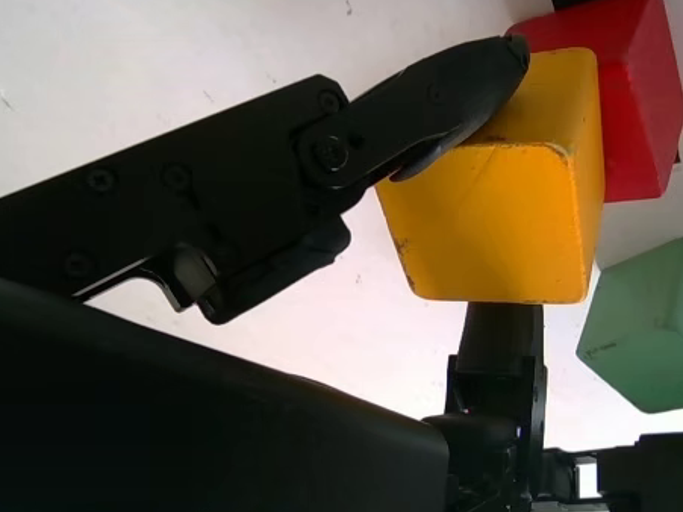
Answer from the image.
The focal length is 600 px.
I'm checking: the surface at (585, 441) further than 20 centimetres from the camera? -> yes
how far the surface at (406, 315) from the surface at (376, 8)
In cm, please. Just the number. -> 19.3
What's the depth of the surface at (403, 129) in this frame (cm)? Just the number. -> 9.9
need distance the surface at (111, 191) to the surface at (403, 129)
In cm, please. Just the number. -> 4.6
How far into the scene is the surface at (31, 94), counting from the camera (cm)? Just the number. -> 40.6
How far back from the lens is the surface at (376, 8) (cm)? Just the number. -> 22.8
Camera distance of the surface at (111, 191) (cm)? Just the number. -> 7.9
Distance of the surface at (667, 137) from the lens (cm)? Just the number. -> 17.0
